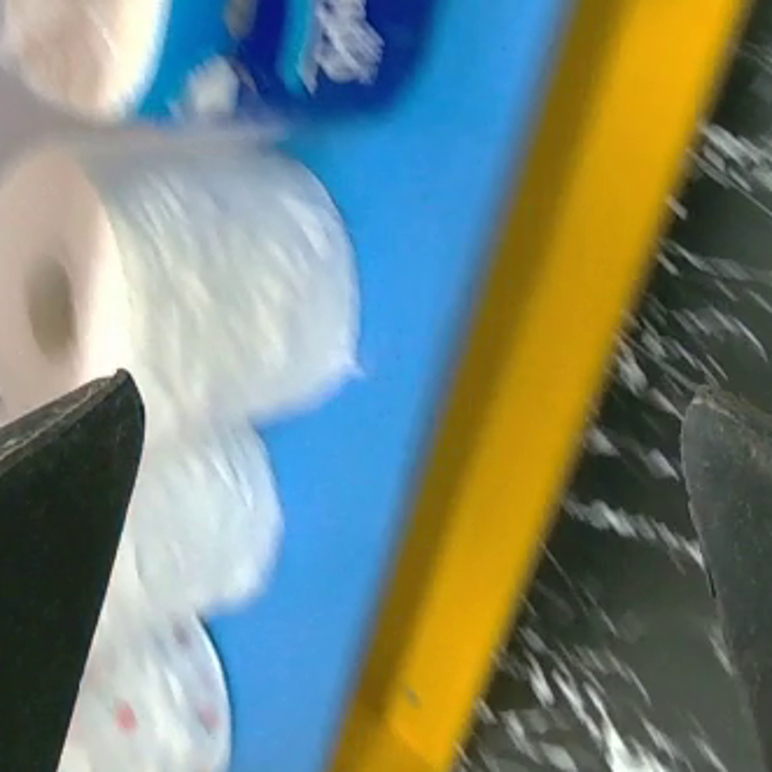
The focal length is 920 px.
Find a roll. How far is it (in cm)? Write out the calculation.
Position in the image: (162, 262)
Edge pixels: (160, 430), (177, 150)
Span in pixels = √((177 - 160)² + (430 - 150)²) = 281 px
Physical span ≈ 9.6 cm
Depth = focal length · physical span / span in pixels = 920 · 9.6 / 281 = 31.4 cm
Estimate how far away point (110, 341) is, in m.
0.292
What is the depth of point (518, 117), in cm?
30.6
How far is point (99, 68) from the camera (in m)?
0.264
